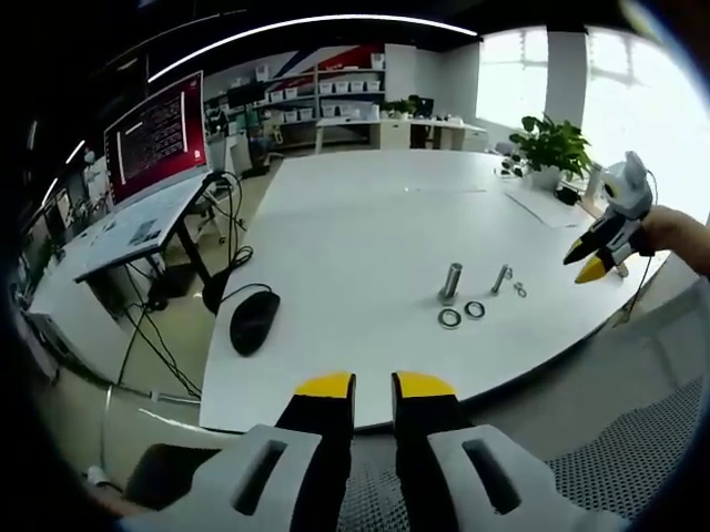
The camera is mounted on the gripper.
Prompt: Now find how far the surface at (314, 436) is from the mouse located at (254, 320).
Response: 28.1 centimetres

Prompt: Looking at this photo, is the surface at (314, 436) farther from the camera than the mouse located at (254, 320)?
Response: no

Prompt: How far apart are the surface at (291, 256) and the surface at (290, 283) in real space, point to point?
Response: 7.7 centimetres

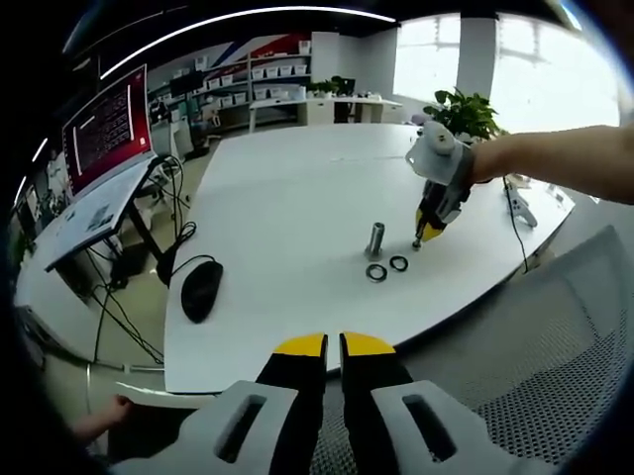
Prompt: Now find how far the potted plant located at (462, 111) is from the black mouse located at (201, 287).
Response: 119.1 centimetres

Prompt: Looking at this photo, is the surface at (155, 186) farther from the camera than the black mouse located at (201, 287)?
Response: yes

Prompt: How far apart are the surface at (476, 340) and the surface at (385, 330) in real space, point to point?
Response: 15.9 centimetres

